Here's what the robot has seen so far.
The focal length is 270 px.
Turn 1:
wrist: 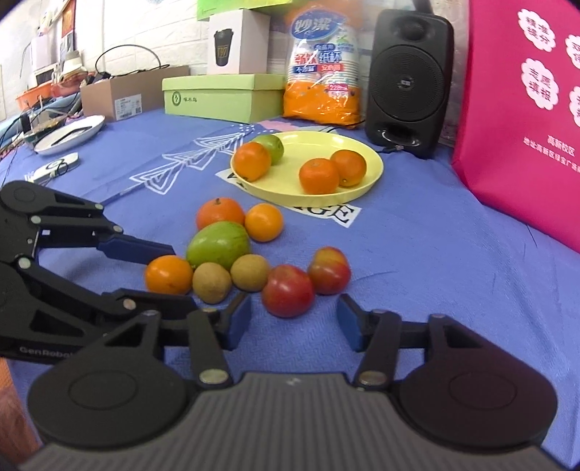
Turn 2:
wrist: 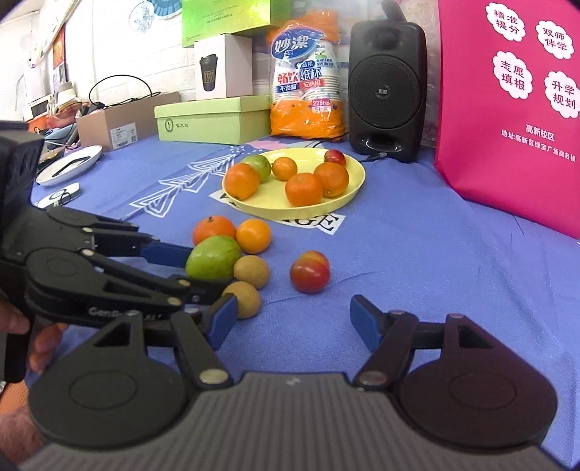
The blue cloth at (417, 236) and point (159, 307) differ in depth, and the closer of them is point (159, 307).
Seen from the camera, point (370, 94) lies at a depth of 36.4 centimetres.
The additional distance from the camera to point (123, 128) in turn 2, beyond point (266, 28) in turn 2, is 16.1 centimetres.
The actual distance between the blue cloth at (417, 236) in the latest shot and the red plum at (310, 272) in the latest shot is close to 12.8 centimetres.
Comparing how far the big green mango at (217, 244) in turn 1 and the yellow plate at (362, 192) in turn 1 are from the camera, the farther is the yellow plate.
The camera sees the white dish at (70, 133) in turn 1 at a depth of 50.3 centimetres.
